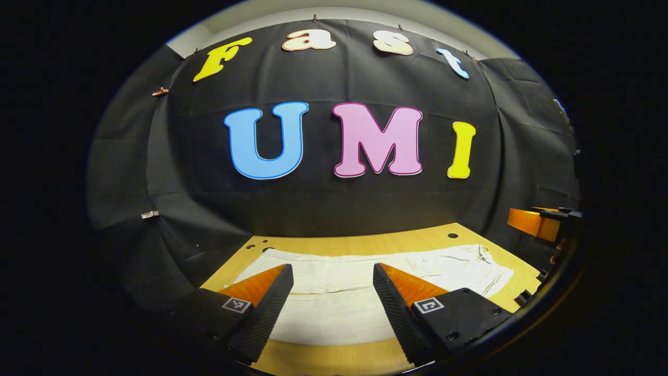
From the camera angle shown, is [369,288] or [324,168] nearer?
[369,288]

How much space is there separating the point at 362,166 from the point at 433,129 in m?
0.372

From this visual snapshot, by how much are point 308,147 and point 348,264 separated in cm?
48.6

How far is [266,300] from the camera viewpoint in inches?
3.19

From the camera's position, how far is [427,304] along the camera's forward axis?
0.064 meters

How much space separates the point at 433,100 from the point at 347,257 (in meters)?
0.821

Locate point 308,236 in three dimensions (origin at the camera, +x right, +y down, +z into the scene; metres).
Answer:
(-0.117, 0.237, 0.747)

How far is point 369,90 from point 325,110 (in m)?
0.196

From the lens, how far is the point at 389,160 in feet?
1.963

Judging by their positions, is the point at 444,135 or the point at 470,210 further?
the point at 470,210

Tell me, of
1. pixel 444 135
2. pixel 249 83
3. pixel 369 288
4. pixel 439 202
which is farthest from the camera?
pixel 439 202

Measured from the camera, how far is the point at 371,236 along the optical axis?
0.737 m

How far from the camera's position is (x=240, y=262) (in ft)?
1.733

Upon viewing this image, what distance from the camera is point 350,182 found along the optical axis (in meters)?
0.623

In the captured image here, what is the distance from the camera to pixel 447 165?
617 mm

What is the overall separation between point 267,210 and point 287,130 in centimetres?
37.7

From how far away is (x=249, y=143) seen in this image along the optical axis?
0.540 metres

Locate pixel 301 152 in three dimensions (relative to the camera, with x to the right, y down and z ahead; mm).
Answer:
(-115, -155, 569)

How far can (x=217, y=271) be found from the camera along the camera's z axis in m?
0.442

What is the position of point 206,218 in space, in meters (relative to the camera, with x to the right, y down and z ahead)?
(-0.632, 0.150, 0.649)

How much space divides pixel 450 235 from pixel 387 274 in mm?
753

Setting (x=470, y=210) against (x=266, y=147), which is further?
(x=470, y=210)

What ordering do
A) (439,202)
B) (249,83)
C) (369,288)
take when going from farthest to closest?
(439,202)
(249,83)
(369,288)
